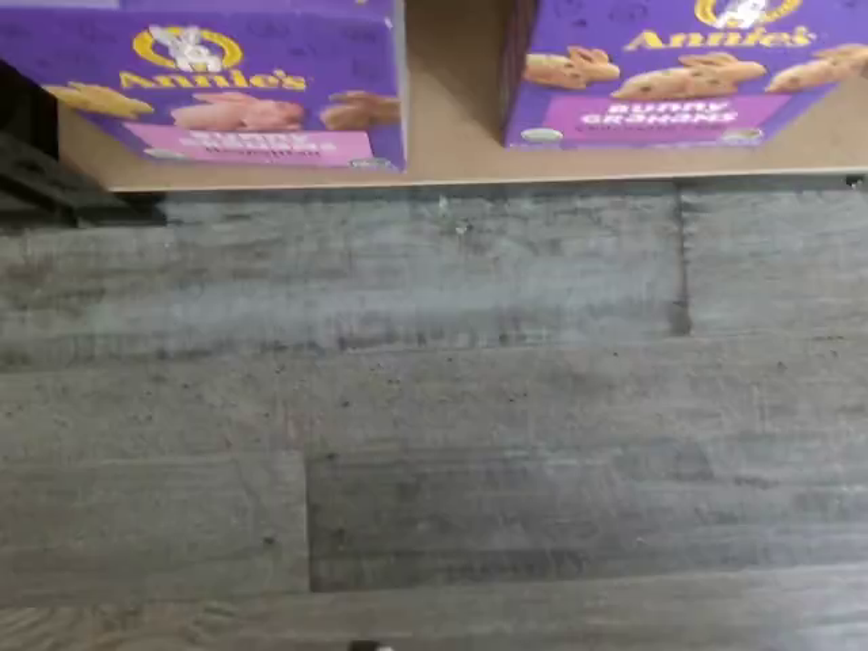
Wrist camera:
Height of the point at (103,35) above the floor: 0.25 metres
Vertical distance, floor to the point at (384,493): 0.00 metres
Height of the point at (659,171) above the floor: 0.07 metres
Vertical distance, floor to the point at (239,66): 0.23 metres
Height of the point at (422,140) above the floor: 0.07 metres
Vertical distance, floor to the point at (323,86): 0.21 metres
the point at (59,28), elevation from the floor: 0.26 metres
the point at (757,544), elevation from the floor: 0.00 metres
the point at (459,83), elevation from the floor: 0.07 metres
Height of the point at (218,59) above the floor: 0.23 metres
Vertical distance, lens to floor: 0.50 metres
